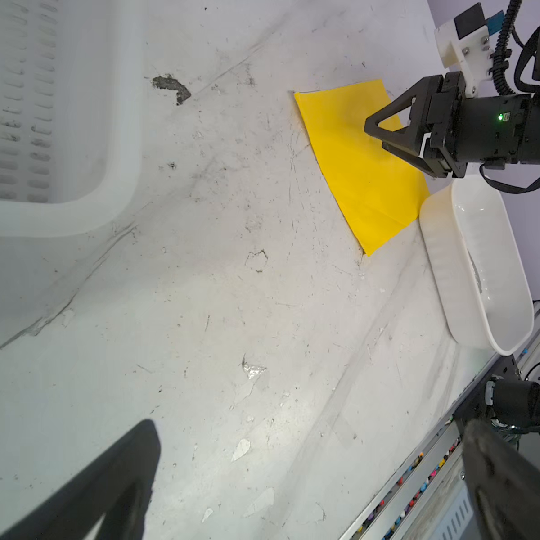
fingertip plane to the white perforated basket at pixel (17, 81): 7.5 in
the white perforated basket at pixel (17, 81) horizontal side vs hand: Left
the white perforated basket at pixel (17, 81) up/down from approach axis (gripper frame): 4.0 in up
